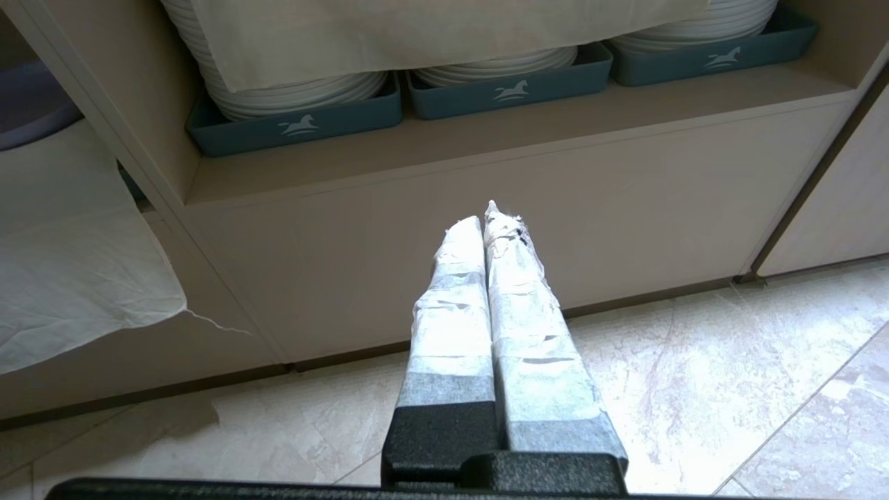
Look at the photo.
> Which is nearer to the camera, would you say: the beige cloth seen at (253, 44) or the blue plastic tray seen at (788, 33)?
beige cloth
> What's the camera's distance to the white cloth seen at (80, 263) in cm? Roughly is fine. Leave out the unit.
49
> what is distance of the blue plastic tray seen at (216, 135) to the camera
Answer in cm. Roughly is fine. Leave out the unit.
53
